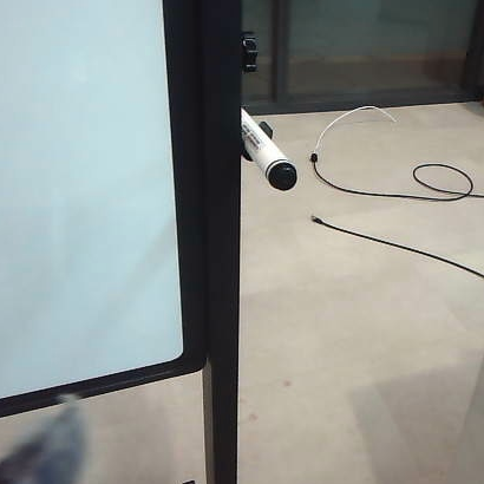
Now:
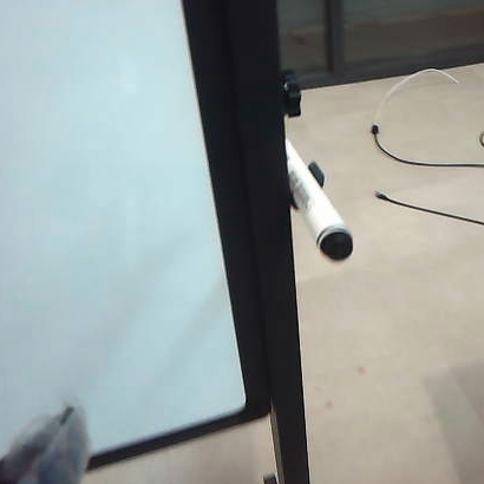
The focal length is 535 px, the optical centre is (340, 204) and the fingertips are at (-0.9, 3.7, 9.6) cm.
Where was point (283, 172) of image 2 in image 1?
[238, 117]
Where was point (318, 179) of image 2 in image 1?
[267, 132]
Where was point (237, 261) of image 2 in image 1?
[188, 195]
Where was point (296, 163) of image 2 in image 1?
[248, 120]
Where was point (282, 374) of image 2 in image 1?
[220, 323]
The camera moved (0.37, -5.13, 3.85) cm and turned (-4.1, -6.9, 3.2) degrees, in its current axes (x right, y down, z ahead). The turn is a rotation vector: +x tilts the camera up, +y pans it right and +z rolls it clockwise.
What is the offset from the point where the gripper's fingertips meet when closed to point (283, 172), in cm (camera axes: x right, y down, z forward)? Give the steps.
In image 1: (238, 117)
Lens distortion: small
With the camera's turn undone = (238, 117) rotated by (4.1, 6.9, -3.2) degrees = (297, 83)
Parallax in y = 83 − 172 = -89 px
Pixels from centre = 83 − 204 = -121 px
Depth = (focal length × move down − pixels from centre × move ahead) / parallax = (535 × (-5.13) − (-121) × 3.85) / (-89) = (-2744.55 − (-465.85)) / (-89) = -2278.7 / (-89) = 25.6 cm
Right of the camera = (x − centre x) × depth / focal length = (283 − 340) × 25.6 / 535 = -2.7 cm
Down from the camera = (y − centre y) × depth / focal length = (172 − 204) × 25.6 / 535 = -1.5 cm
Offset = (right, down, depth) − fingertips = (-2.7, -1.5, 25.6) − (-0.9, 3.7, 9.6) = (-1.8, -5.2, 16.0) cm
Between the fingers? no
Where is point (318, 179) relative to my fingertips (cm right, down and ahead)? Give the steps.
In image 1: (267, 132)
Lens distortion: small
With the camera's turn undone = (267, 132) rotated by (4.1, 6.9, -3.2) degrees = (326, 96)
Parallax in y = 96 − 179 = -83 px
Pixels from centre = 96 − 204 = -108 px
Depth = (focal length × move down − pixels from centre × move ahead) / parallax = (535 × (-5.13) − (-108) × 3.85) / (-83) = (-2744.55 − (-415.8)) / (-83) = -2328.75 / (-83) = 28.1 cm
Right of the camera = (x − centre x) × depth / focal length = (318 − 340) × 28.1 / 535 = -1.2 cm
Down from the camera = (y − centre y) × depth / focal length = (179 − 204) × 28.1 / 535 = -1.3 cm
Offset = (right, down, depth) − fingertips = (-1.2, -1.3, 28.1) − (-0.9, 3.7, 9.6) = (-0.3, -5.0, 18.5) cm
Between the fingers? no
